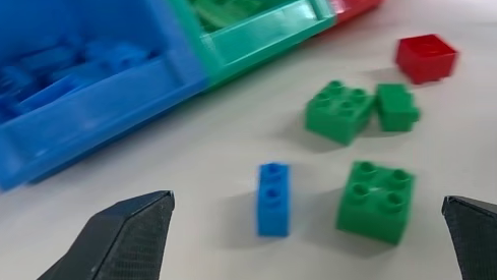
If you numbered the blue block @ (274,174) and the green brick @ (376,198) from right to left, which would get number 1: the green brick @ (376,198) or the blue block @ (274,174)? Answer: the green brick
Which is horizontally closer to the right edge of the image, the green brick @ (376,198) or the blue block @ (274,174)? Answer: the green brick
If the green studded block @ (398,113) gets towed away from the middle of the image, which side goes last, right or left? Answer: left
